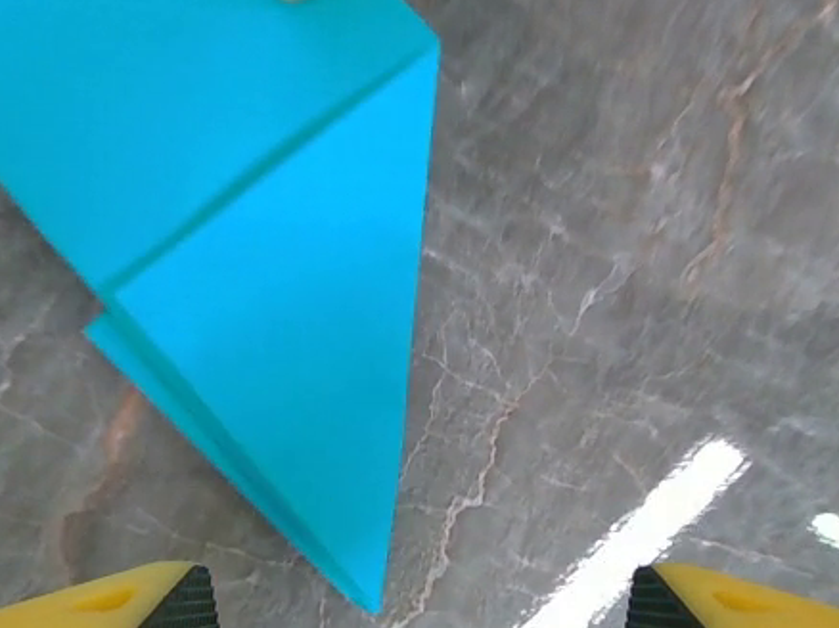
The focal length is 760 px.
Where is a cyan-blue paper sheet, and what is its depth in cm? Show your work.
Pixel: (211, 140)
Edge pixels: (89, 285), (429, 29)
Size in the image = √((429 - 89)² + (285 - 29)²) = 426 px
True size ≈ 8.8 cm
Depth = focal length · true size / size in the image = 760 · 8.8 / 426 = 15.7 cm
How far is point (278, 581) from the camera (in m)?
0.180
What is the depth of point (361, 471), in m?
0.166
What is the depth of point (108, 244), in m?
0.151
